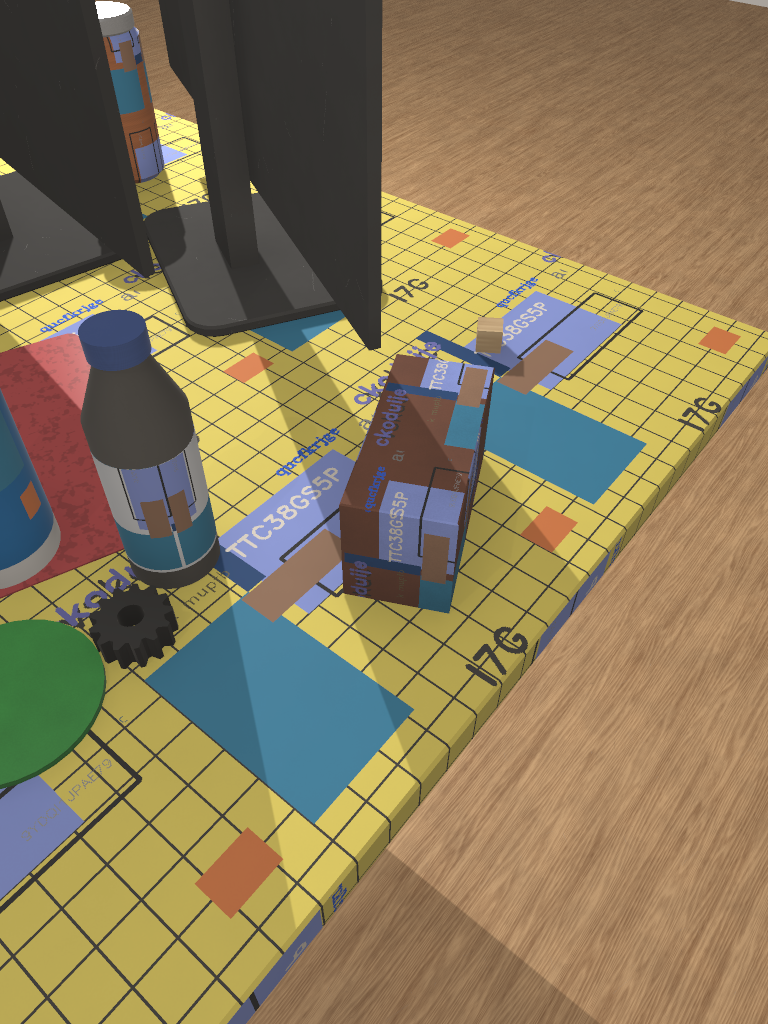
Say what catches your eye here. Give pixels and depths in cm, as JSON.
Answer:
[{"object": "monitor", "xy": [298, 152], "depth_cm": 50.4}, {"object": "bottle", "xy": [146, 454], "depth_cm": 38.4}]

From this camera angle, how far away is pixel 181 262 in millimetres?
695

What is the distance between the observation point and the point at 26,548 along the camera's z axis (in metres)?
0.449

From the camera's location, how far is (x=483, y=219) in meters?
2.257

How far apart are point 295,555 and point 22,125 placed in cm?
37.3

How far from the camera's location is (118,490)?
402 millimetres

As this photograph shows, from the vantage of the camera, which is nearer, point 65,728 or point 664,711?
point 65,728

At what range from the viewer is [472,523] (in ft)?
1.624

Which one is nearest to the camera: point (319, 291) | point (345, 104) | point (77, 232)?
point (345, 104)

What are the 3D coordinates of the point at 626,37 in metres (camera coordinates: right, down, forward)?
(1.044, -2.043, 3.425)

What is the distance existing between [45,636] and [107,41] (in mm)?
585

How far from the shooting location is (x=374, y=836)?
0.361 metres

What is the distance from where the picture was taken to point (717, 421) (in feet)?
1.894

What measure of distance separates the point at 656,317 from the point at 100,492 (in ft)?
1.500

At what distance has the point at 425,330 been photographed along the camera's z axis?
64.2 centimetres

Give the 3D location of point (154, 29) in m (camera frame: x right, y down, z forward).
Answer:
(-1.000, -2.102, 3.465)

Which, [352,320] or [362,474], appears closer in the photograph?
[362,474]

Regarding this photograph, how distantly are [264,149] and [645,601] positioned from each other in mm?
996
